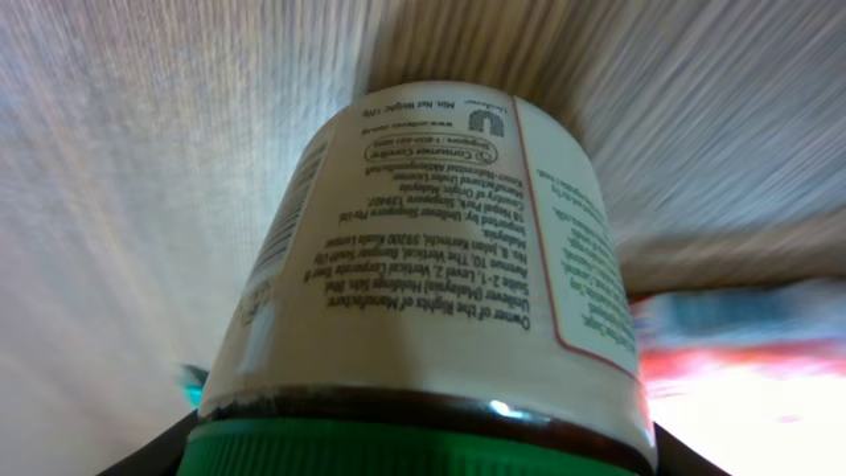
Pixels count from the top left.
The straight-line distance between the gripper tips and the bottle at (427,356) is 5 centimeters.
